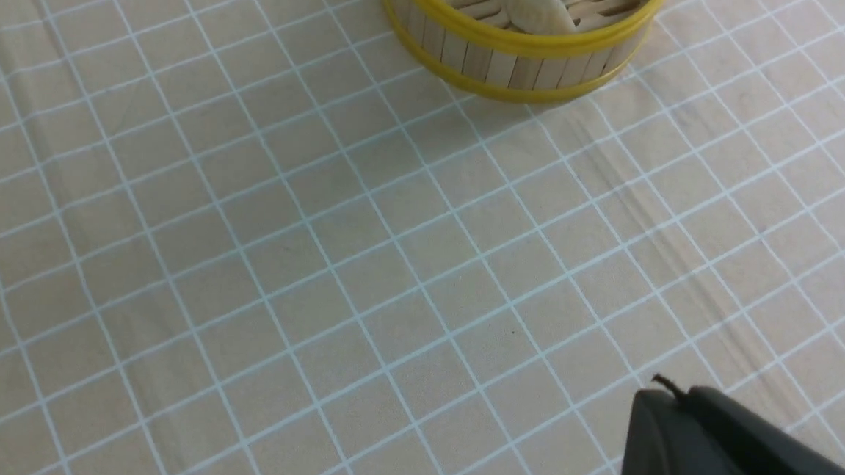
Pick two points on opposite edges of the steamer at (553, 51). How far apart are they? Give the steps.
Physical size ≈ 17.4 cm
Opposite edges: (410, 51), (635, 51)
Size in the image = 635 - 410 = 225 px
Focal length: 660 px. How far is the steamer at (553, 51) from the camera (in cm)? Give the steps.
Depth = focal length * physical size / size in the image = 660 * 17.4 / 225 = 51.0 cm
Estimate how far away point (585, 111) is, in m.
0.525
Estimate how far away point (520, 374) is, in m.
0.438
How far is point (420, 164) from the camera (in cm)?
48.8
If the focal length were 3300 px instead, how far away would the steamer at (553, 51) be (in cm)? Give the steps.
Depth = focal length * physical size / size in the image = 3300 * 17.4 / 225 = 255.2 cm
